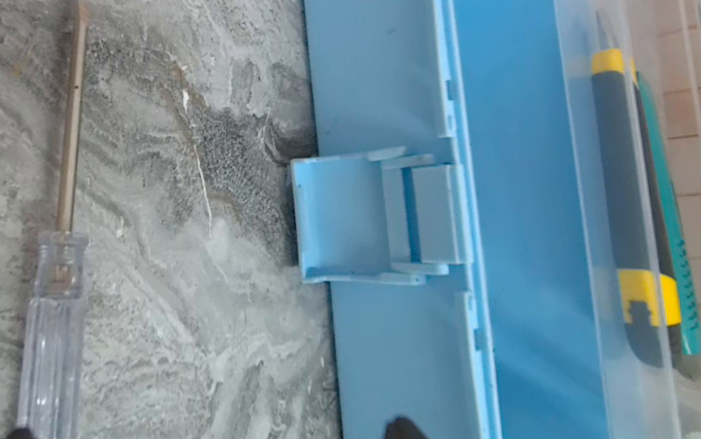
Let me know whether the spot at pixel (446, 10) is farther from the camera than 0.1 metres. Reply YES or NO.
YES
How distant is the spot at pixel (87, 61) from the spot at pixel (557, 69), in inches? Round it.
9 inches
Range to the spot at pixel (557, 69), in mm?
298 millimetres
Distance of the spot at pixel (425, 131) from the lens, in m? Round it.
0.21 metres
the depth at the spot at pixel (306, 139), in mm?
253 millimetres
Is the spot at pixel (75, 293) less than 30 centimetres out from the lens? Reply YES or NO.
YES
